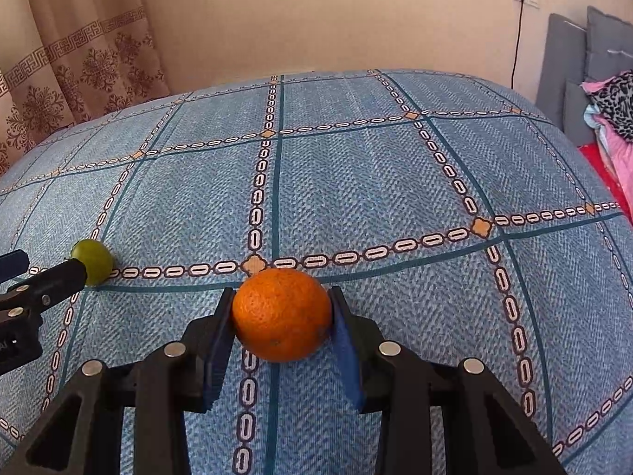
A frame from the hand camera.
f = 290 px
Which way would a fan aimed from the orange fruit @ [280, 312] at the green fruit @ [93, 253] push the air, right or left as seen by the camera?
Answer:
left
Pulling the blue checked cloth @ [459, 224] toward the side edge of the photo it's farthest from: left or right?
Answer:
left
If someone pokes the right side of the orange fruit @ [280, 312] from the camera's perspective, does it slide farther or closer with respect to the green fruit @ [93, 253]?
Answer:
closer
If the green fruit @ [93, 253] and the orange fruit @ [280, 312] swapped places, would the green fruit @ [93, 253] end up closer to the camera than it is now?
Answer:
yes
